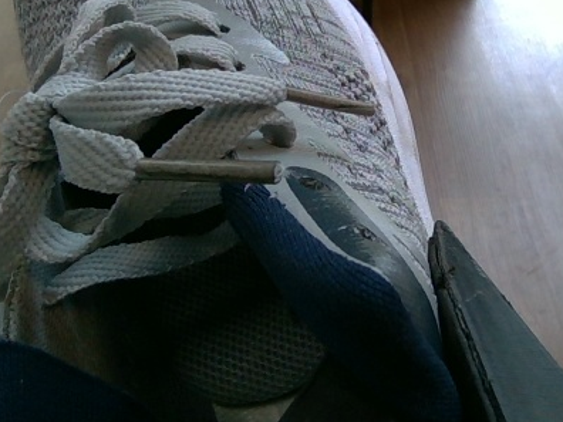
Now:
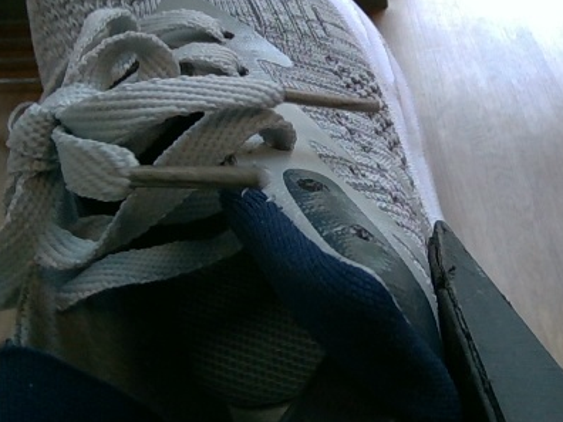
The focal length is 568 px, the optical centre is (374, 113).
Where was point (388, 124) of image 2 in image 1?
moved
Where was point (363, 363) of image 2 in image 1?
on the gripper
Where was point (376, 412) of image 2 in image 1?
on the gripper
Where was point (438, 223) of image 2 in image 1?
on the gripper
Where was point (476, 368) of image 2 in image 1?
on the gripper
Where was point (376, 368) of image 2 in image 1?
on the gripper
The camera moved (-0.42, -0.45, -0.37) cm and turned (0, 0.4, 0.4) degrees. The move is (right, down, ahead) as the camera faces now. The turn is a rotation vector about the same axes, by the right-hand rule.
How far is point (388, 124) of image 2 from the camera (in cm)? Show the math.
Same point in image 1: it moved, so can't triangulate
Estimated depth: about 12.4 cm
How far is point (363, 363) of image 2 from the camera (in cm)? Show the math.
Same point in image 1: it moves with the camera, so can't triangulate
Estimated depth: about 6.5 cm
